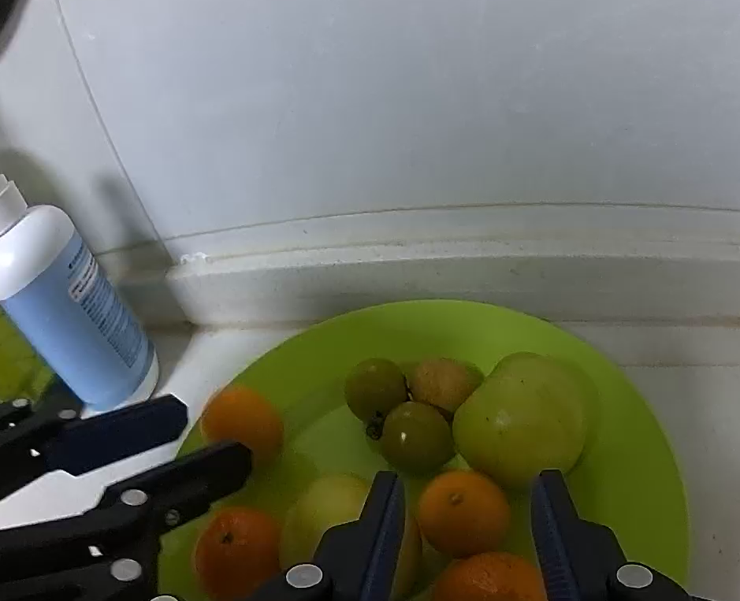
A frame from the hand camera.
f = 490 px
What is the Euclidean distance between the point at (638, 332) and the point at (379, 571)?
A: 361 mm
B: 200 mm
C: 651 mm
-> B: 200 mm
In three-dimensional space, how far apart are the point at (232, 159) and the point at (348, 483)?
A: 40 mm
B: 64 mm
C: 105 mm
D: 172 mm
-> D: 172 mm
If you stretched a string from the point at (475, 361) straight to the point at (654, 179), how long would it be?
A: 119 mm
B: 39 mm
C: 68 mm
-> A: 119 mm
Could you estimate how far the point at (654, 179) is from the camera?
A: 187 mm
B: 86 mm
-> A: 187 mm
